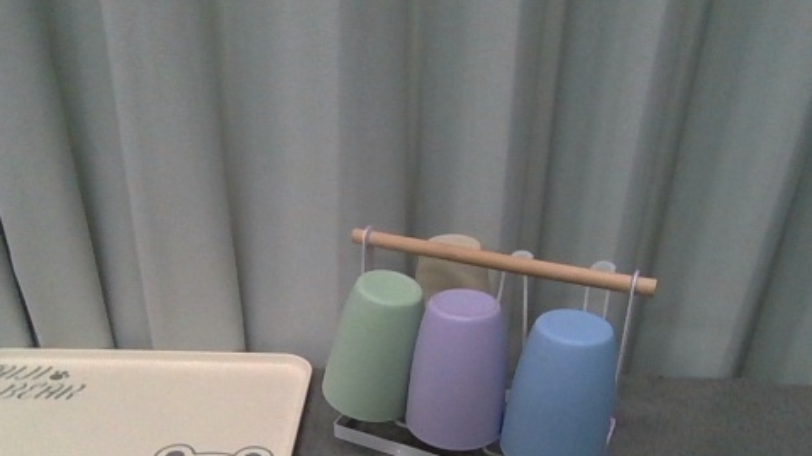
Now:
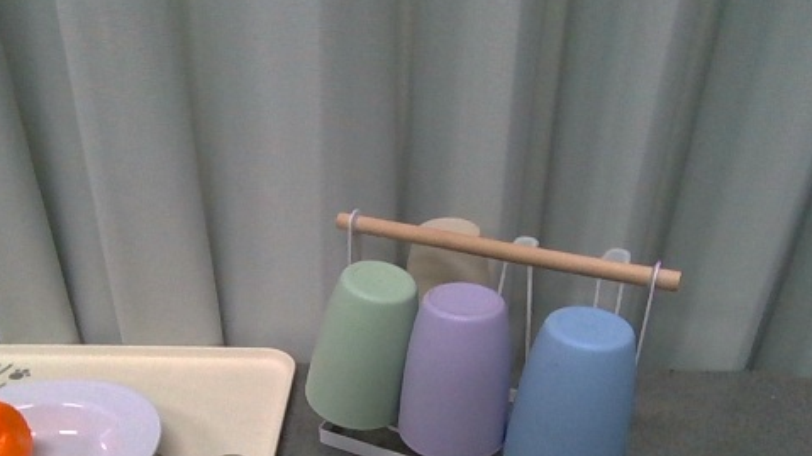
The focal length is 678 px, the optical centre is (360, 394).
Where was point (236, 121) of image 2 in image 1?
[262, 146]
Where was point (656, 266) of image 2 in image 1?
[635, 274]
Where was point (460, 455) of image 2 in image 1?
[461, 443]
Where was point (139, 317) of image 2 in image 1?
[169, 324]
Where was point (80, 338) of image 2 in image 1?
[114, 342]
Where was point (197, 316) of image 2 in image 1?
[222, 321]
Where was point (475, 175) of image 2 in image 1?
[477, 195]
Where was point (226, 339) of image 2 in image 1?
[248, 344]
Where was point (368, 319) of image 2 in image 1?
[380, 321]
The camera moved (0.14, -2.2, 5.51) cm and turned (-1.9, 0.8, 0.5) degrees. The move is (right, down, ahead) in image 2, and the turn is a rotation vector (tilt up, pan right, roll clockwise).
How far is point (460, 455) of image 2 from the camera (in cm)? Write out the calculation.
In image 1: (461, 443)
Lens distortion: small
With the camera's turn undone = (461, 443) rotated by (1.9, -0.8, -0.5) degrees = (451, 420)
Shift in y = 420 - 455 = -35 px
Pixels from centre = 420 - 394 = 26 px
Depth = (focal length · move down - pixels from centre · move ahead) / shift = (678 · (-2.2) - 26 · 5.51) / (-35) = (-1491.6 - 143.26) / (-35) = -1634.86 / (-35) = 46.7 cm
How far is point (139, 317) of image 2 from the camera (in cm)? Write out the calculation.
In image 1: (169, 324)
Lens distortion: small
With the camera's turn undone = (169, 324) rotated by (1.9, -0.8, -0.5) degrees = (157, 303)
Shift in x = 157 - 139 = 18 px
Pixels from centre = 157 - 360 = -203 px
Depth = (focal length · move right - pixels from centre · move ahead) / shift = (678 · 0.14 - (-203) · 5.51) / 18 = (94.92 - (-1118.53)) / 18 = 1213.45 / 18 = 67.4 cm
